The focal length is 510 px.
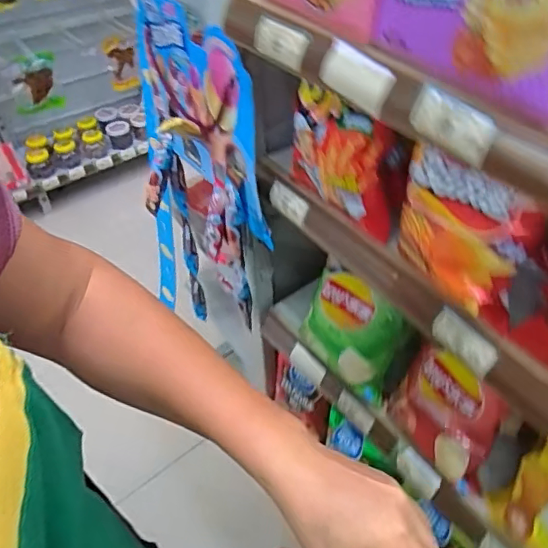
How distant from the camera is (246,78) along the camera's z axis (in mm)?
522

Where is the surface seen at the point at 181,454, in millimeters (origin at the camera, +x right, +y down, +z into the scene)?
(-245, 484, 1501)

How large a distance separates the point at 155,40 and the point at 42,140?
1.222m

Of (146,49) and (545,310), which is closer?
(545,310)

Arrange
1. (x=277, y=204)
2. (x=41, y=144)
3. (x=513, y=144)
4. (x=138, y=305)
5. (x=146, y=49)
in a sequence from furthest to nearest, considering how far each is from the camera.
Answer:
(x=41, y=144) > (x=146, y=49) > (x=277, y=204) > (x=138, y=305) > (x=513, y=144)

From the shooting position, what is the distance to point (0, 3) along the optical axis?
1.453 meters

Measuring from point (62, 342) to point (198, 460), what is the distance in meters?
1.203

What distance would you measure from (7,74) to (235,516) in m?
1.424

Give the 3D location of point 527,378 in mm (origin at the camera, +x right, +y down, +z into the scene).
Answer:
(210, 86, 414)

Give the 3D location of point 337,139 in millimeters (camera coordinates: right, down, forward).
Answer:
(61, -130, 477)

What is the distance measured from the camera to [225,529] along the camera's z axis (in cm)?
143.5

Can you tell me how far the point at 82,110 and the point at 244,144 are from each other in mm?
1282

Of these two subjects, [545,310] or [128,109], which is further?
[128,109]

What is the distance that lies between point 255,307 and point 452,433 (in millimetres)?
347

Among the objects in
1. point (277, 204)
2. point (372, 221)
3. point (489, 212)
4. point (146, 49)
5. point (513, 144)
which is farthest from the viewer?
point (146, 49)

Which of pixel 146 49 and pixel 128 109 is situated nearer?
pixel 146 49

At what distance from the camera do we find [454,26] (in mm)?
309

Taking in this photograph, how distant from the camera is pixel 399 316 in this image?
0.627 metres

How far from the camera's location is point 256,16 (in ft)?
1.476

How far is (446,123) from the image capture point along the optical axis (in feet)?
1.094

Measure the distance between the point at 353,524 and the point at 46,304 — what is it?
0.252 metres

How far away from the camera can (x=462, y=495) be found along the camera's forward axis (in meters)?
0.604

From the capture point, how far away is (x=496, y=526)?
1.893ft
